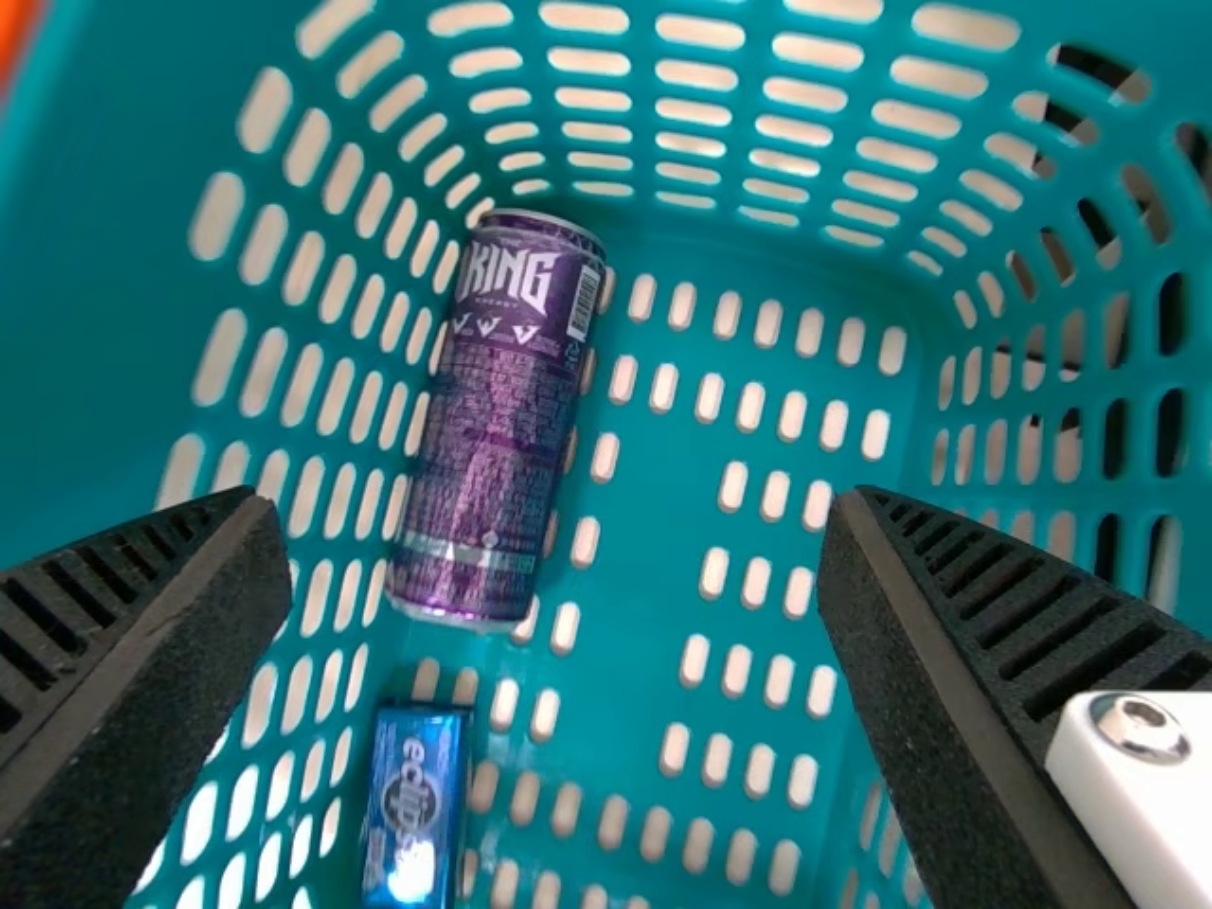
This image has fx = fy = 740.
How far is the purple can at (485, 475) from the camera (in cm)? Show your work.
Physical span ≈ 15.3 cm
Opposite edges: (451, 623), (547, 214)
Apparent span = √((547 − 451)² + (623 − 214)²) = 420 px
Depth = focal length × physical span / apparent span = 740 × 15.3 / 420 = 27.0 cm
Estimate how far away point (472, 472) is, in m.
0.27
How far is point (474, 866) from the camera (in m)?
0.31
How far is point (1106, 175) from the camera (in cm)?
19.6
